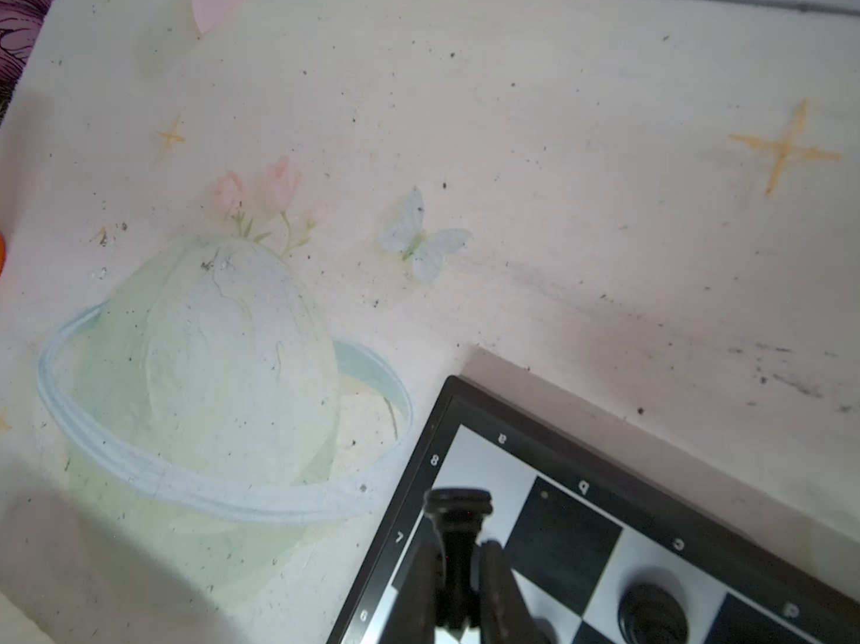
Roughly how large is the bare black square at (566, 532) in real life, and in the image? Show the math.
Actual size ≈ 3.1 cm
Edge pixels: (537, 585), (583, 503)
Size in pixels = √((583 - 537)² + (585 - 503)²) = 94 px
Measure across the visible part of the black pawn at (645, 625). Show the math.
Actual size ≈ 1.9 cm
Edge pixels: (619, 625), (687, 625)
Size in pixels = 687 - 619 = 68 px
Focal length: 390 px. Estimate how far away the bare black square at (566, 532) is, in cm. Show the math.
Depth = focal length · actual size / size in pixels = 390 · 3.1 / 94 = 12.9 cm
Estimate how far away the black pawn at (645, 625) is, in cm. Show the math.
Depth = focal length · actual size / size in pixels = 390 · 1.9 / 68 = 10.9 cm
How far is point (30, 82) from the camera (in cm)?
31.9
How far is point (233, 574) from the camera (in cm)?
19.6
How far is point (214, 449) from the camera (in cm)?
21.0
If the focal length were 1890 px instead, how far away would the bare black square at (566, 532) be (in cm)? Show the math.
Depth = focal length · actual size / size in pixels = 1890 · 3.1 / 94 = 62.3 cm
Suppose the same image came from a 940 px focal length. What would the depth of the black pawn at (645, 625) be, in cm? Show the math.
Depth = focal length · actual size / size in pixels = 940 · 1.9 / 68 = 26.3 cm
